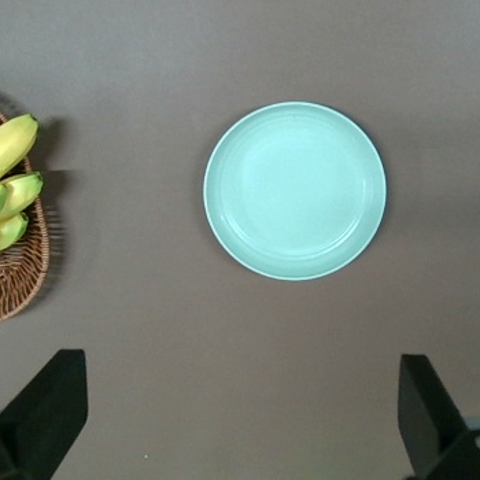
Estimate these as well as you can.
**Question:** Can the hand, opened 8 cm, get around the pale mint-green plate? Reply YES or NO.
**Answer:** NO

